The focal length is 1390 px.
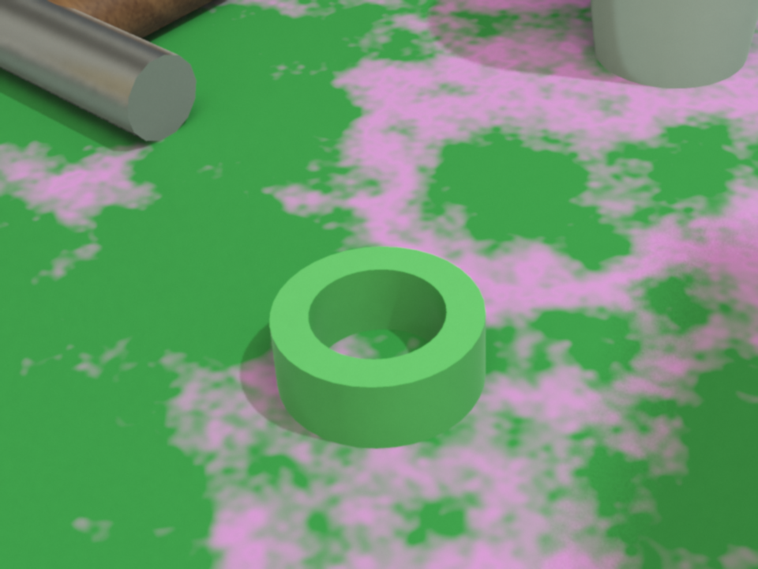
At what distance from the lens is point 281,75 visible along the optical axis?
442mm

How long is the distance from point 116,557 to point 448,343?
3.36 inches

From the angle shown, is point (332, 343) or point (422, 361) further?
point (332, 343)

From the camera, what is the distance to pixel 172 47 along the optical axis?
45.9cm

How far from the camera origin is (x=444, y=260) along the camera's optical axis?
0.33 meters

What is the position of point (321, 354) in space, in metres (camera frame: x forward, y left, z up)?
(0.310, 0.013, -0.016)

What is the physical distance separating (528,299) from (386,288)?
0.128 feet

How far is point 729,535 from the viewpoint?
28.8 centimetres

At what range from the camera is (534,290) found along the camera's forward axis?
35.3 cm

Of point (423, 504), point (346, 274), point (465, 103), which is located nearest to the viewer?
point (423, 504)

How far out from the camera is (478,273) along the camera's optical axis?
36.0 centimetres

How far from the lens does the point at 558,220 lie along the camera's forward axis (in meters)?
0.38

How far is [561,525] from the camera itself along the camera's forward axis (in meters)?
0.29

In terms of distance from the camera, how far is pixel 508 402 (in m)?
0.32

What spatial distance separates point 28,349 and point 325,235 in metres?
0.08

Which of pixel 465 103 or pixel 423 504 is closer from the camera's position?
pixel 423 504

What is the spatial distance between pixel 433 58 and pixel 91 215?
126mm

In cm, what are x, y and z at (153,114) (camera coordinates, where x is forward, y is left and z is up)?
(40.9, 6.6, 5.0)

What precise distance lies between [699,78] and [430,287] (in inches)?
5.60

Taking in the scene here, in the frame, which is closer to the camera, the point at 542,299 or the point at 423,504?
the point at 423,504

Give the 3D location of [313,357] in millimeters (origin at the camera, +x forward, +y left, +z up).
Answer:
(309, 14, -16)

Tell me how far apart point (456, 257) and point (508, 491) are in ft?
0.27

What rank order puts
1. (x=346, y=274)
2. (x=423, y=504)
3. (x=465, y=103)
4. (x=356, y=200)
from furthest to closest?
(x=465, y=103), (x=356, y=200), (x=346, y=274), (x=423, y=504)
